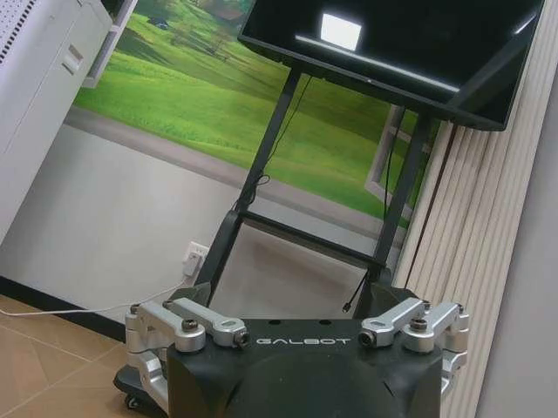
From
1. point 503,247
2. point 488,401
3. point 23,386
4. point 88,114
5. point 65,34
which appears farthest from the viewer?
point 88,114

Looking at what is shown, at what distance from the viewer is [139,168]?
1.359m

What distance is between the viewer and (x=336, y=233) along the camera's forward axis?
4.428 feet

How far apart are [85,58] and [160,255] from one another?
73.6 cm

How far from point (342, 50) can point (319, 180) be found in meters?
0.479

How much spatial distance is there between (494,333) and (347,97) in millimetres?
1048

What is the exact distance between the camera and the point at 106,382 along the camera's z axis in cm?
94.6

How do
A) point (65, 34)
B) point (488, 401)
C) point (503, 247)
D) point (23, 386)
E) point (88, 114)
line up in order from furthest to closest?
point (88, 114)
point (503, 247)
point (488, 401)
point (65, 34)
point (23, 386)

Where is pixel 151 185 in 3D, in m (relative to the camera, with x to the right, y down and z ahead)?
(-0.490, -0.104, 1.351)

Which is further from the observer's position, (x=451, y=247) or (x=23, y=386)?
(x=451, y=247)

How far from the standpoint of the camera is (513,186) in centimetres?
125.2

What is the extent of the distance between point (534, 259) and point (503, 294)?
0.164 metres

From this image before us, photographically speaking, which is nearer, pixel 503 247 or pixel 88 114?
pixel 503 247

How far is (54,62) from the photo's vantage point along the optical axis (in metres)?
1.022

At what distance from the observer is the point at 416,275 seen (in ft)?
3.914

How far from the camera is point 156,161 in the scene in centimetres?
136.4

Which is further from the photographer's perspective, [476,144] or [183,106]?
[183,106]

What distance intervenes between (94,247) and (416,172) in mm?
1246

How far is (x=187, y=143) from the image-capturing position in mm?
1378

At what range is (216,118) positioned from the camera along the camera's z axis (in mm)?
1396

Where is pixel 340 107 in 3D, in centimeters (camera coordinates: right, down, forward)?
(27.1, -43.6, 142.1)

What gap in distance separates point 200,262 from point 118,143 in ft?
1.931

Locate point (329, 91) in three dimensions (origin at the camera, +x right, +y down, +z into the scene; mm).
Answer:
(225, -507, 1428)
